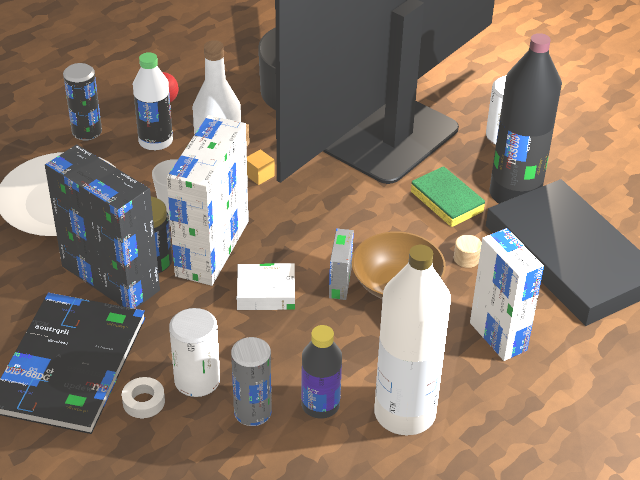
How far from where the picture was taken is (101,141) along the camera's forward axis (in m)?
2.21

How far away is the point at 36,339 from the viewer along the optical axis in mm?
1841

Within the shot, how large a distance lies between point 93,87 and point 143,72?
103 mm

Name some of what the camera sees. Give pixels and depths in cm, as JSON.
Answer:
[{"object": "can", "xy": [82, 101], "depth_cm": 214.5}]

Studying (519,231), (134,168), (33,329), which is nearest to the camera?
(33,329)

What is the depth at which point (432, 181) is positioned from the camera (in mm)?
2106

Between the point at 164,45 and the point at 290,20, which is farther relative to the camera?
the point at 164,45

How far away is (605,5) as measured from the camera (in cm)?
255.8

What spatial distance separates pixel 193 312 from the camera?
68.54 inches

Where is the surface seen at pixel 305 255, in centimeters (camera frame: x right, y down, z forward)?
(-2.3, 2.5, 200.4)

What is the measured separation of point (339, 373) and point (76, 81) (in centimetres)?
74.5

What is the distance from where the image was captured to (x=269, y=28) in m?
2.48

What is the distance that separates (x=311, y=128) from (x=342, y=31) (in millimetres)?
164

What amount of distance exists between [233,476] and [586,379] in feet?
1.76

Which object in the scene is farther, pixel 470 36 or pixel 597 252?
pixel 470 36

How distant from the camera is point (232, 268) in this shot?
1.98 meters

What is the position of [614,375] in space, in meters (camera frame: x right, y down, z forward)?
(0.432, 0.199, 1.831)

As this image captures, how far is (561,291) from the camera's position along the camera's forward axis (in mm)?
1927
